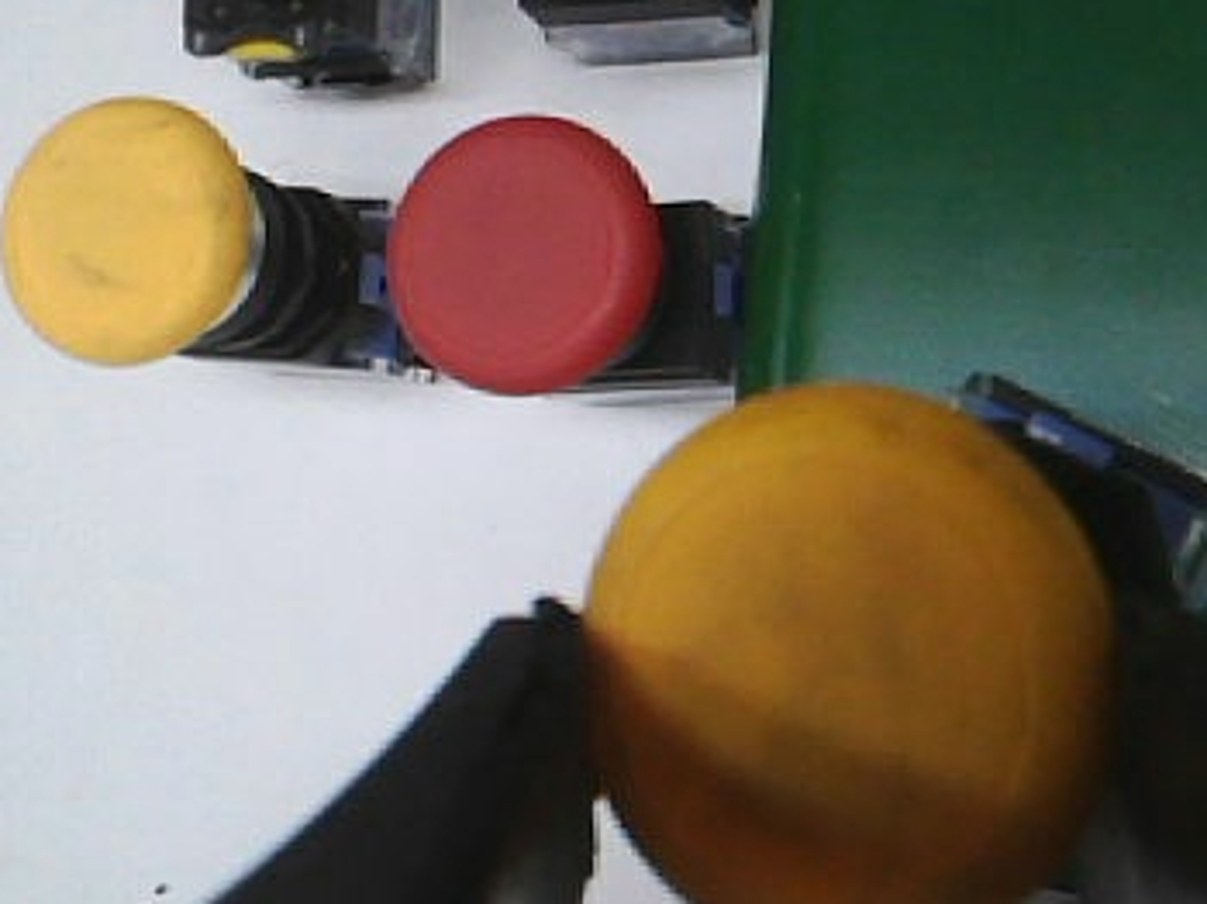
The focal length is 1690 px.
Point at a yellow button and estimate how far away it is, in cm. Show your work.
Position in the image: (846, 619)
Opposite edges: (594, 674), (1108, 674)
Size in pixels = 1108 - 594 = 514 px
True size: about 3.6 cm
Depth = focal length * true size / size in pixels = 1690 * 3.6 / 514 = 11.8 cm
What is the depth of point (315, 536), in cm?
30.8
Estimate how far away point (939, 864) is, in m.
0.114
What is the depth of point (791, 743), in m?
0.115
